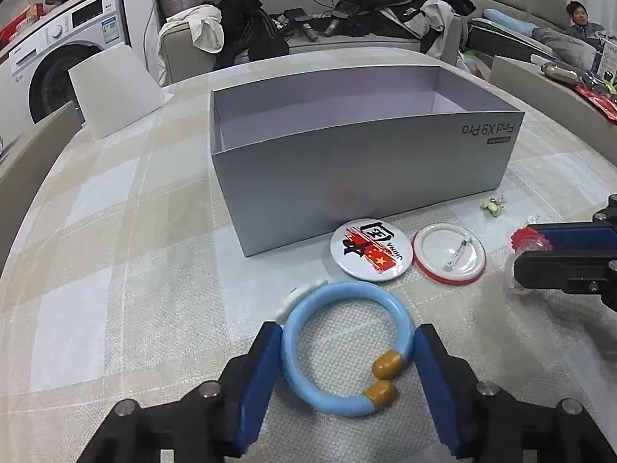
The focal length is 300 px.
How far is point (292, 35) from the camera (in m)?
1.02
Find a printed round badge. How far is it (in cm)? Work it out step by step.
Location: (374, 251)
Edges: (330, 250), (412, 250)
Size in the image = 412 - 330 = 82 px
Real size: about 4.2 cm
Depth = focal length * real size / size in the image = 300 * 4.2 / 82 = 15.4 cm
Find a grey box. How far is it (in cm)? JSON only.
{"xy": [312, 152], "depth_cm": 12.4}
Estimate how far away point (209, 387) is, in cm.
7.1
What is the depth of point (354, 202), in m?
0.16
